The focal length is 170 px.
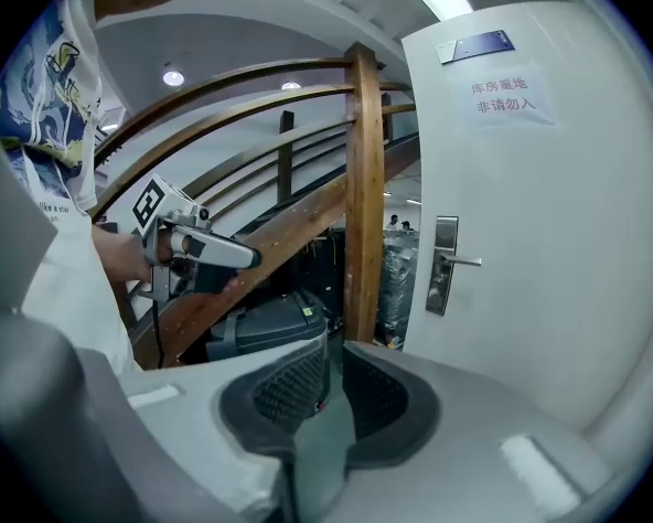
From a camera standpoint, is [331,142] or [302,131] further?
[331,142]

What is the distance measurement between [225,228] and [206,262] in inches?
73.64

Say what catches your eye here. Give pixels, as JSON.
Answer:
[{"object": "notice", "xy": [504, 98]}]

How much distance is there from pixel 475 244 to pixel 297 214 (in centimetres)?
70.8

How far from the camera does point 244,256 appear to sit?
177mm

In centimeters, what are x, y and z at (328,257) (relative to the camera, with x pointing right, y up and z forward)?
(1.4, 3.2, 138.0)

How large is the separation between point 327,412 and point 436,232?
4.095 feet

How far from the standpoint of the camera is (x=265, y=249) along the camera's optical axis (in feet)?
2.328

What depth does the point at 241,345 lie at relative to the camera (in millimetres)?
582

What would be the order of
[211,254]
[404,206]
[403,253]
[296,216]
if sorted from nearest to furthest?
[211,254] < [296,216] < [403,253] < [404,206]

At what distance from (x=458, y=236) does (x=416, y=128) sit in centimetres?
347.9

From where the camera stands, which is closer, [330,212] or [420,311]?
[420,311]

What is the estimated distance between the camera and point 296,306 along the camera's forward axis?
82.5 centimetres

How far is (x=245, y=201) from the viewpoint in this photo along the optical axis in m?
1.764

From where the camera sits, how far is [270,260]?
732 mm

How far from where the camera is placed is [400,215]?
12.210 feet

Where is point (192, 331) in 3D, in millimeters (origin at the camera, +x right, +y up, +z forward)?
(-582, -305, 582)

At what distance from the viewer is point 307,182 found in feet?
6.903
